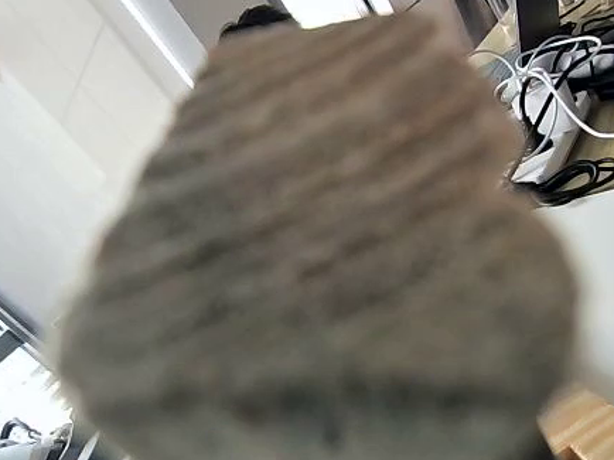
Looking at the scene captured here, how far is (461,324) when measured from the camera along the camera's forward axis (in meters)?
0.06

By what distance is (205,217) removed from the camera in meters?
0.06

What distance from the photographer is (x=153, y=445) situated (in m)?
0.06

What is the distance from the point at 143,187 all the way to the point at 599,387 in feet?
1.00

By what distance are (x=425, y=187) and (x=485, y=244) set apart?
1.2cm

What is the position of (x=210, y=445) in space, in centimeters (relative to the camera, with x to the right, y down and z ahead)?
(-1.3, 2.9, 5.5)

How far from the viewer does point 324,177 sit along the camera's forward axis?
6.3cm

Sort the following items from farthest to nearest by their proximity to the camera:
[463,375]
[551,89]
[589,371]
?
[551,89]
[589,371]
[463,375]

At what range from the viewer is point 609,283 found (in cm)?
32.0

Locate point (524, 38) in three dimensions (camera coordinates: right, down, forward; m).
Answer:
(0.422, -0.368, 0.851)

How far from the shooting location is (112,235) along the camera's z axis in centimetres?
6.3

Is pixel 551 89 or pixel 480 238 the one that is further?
pixel 551 89

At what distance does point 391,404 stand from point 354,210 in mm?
27

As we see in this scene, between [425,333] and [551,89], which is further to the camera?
[551,89]

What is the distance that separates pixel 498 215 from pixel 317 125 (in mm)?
30

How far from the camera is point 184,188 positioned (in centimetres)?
6.4

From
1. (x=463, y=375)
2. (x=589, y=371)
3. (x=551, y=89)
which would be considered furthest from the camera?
(x=551, y=89)

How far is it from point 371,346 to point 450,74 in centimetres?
4.5

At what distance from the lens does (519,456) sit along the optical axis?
0.180 ft

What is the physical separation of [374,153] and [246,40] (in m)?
0.03

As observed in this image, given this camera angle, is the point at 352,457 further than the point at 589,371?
No

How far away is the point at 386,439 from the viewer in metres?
0.06

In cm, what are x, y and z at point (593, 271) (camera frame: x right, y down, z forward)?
(23.3, 3.3, 34.0)
